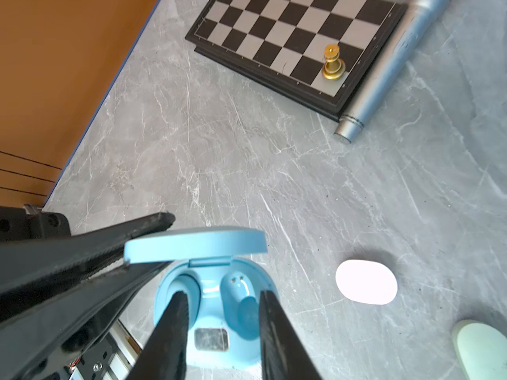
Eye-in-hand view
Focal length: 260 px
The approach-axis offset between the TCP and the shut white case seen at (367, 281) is 13 centimeters.
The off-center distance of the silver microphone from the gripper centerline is 22 centimeters to the right.
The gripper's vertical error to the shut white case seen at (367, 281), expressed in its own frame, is 16 centimeters down.
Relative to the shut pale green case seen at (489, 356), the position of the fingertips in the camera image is higher.
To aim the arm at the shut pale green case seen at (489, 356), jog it 24 centimeters to the right and 17 centimeters down.
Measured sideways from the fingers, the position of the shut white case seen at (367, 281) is 16 centimeters to the right.
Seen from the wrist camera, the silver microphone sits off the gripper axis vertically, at 5 centimeters up.
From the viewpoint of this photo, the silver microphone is 33 centimeters away.
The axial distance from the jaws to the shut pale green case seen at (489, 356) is 7 centimeters.
